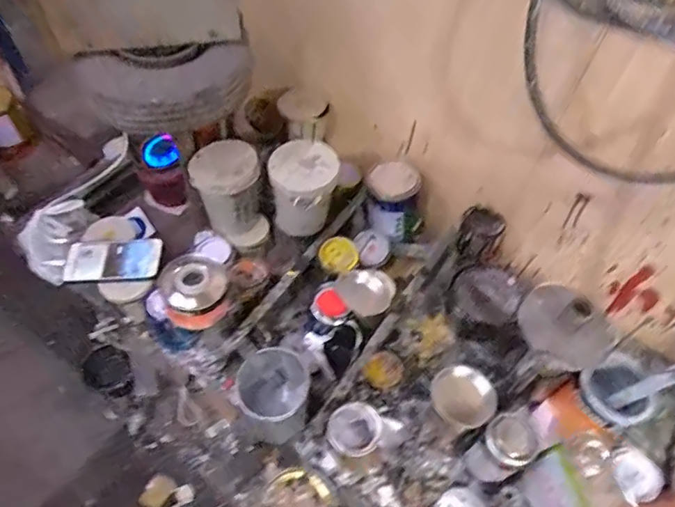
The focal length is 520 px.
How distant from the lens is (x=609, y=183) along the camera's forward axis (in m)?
0.796

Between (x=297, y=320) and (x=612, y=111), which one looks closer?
(x=612, y=111)

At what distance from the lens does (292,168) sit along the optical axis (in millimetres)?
837

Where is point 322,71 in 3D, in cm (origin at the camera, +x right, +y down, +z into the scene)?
(-2.8, -34.3, 98.4)

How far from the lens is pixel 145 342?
4.468 ft

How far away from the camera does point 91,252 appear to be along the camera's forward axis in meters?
0.888

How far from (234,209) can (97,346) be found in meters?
0.709

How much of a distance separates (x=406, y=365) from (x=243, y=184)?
0.419 metres

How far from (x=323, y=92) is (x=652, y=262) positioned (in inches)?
25.36

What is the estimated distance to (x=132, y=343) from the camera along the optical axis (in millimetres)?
1355

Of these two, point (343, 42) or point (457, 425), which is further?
point (343, 42)

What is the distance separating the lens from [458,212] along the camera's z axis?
3.286 ft

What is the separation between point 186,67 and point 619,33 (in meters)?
0.573

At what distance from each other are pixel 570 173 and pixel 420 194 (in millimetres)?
263

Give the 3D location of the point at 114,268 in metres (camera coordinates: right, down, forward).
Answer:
(-0.358, 0.024, 0.839)

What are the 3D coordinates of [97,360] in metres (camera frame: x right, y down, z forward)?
(-0.631, 0.280, 1.371)

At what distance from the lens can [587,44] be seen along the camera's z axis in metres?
0.676

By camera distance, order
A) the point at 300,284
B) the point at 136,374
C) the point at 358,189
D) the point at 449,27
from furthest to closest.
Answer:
the point at 136,374 → the point at 358,189 → the point at 300,284 → the point at 449,27

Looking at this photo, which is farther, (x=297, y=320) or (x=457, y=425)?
(x=297, y=320)

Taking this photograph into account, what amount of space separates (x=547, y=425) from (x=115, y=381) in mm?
1074

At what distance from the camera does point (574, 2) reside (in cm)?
64.0

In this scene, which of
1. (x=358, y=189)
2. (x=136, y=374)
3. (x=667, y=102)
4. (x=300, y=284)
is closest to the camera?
(x=667, y=102)

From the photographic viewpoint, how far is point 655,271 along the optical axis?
84.4 cm
